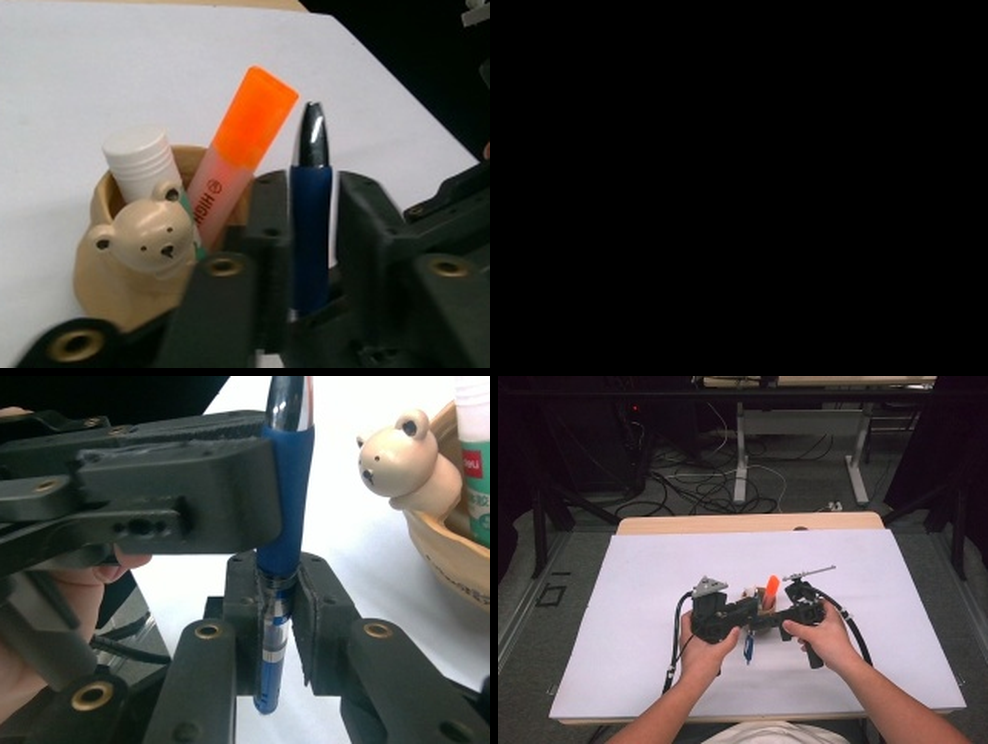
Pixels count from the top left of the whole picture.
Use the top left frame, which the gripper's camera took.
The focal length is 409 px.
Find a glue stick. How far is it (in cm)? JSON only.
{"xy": [141, 166], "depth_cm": 16.0}
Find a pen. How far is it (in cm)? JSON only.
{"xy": [312, 211], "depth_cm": 9.4}
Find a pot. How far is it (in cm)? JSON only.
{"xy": [105, 288], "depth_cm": 17.6}
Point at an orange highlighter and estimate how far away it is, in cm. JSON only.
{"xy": [237, 156], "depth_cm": 18.4}
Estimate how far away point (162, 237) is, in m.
0.138
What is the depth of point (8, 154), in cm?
24.5
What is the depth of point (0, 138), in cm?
25.0
